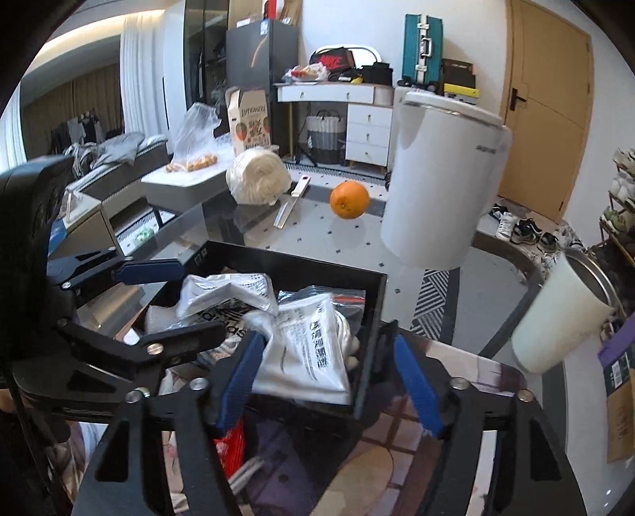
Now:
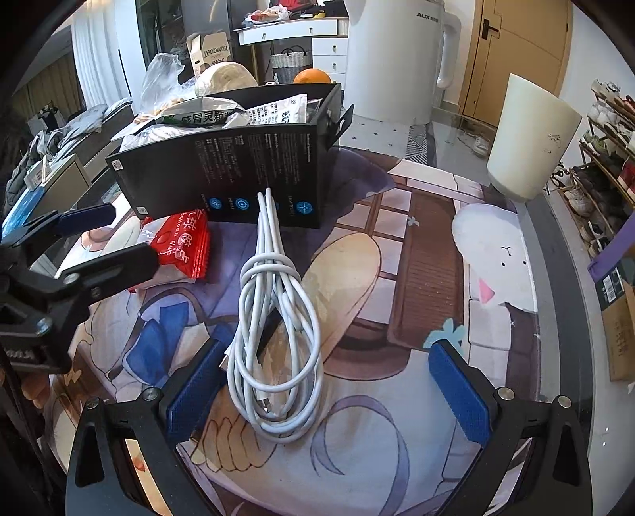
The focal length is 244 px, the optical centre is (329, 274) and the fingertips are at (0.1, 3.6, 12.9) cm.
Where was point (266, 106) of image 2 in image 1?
[292, 308]
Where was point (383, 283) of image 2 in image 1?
[391, 492]
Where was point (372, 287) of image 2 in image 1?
[381, 495]
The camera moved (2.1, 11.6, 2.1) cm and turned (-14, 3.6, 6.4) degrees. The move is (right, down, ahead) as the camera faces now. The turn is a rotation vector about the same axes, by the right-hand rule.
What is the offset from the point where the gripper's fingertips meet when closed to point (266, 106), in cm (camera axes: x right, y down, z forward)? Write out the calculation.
Same point in image 1: (292, 308)
Lens distortion: too large to triangulate
Estimated depth ≈ 15.3 cm
Right of the camera ≈ -5.0 cm
Down from the camera ≈ -13.2 cm
From the fingertips = (right, down, depth) - fingertips = (-5.0, -13.2, 15.3) - (0.1, 3.6, 12.9) = (-5.1, -16.8, 2.4) cm
Between the fingers? no
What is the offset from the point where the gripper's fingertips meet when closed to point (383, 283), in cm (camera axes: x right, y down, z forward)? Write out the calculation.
Same point in image 1: (391, 492)
Lens distortion: too large to triangulate
Estimated depth ≈ 13.8 cm
Right of the camera = (x - centre x) · depth / focal length = (383 - 329) · 13.8 / 244 = 3.1 cm
Down from the camera = (y - centre y) · depth / focal length = (283 - 274) · 13.8 / 244 = 0.5 cm
From the fingertips = (right, down, depth) - fingertips = (3.1, 0.5, 13.8) - (0.1, 3.6, 12.9) = (3.0, -3.1, 0.9) cm
Between the fingers? no
